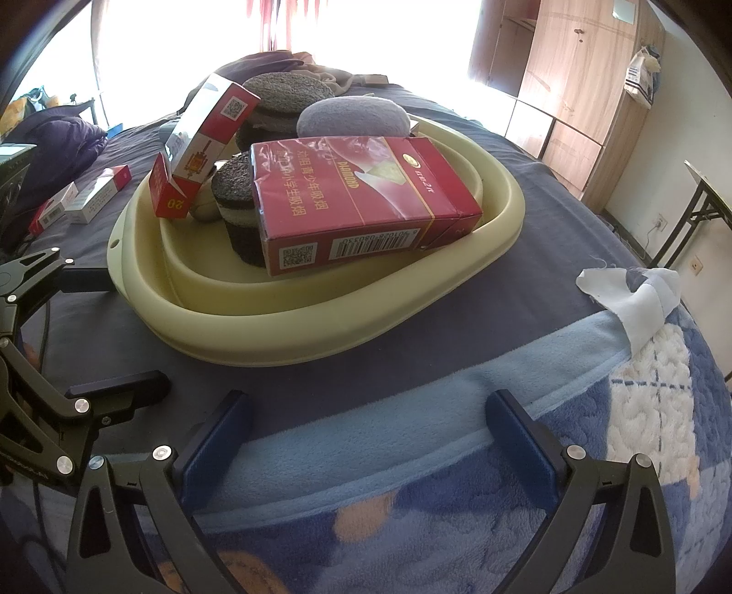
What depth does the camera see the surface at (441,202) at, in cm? 14.4
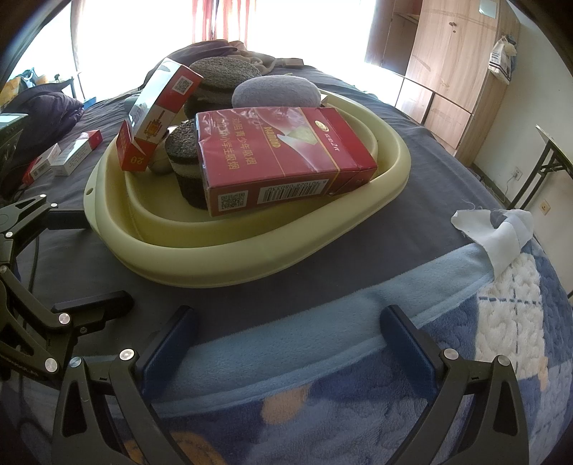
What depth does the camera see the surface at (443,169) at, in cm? 27.2
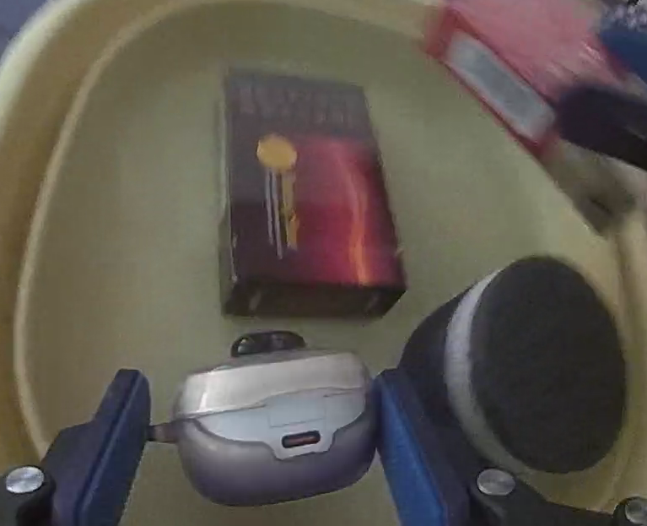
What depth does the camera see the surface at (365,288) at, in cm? 15.7
